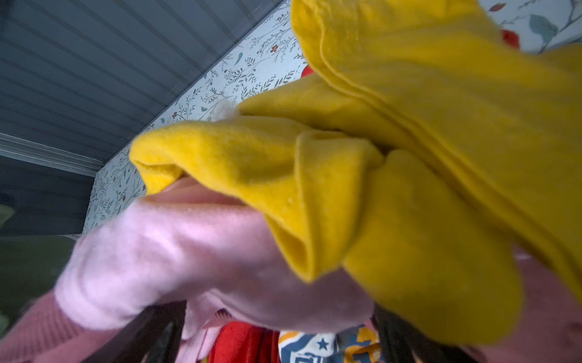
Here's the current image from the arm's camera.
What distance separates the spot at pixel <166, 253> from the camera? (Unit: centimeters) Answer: About 7.0 centimeters from the camera.
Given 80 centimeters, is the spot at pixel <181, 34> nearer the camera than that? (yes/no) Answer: Yes
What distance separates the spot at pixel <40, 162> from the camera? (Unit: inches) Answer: Approximately 25.7 inches.
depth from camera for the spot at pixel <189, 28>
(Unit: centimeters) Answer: Around 42.1 centimeters.
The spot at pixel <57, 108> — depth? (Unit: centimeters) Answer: I'd estimate 54.3 centimeters.
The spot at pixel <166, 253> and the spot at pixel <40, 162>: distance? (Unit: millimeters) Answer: About 937 millimeters apart.
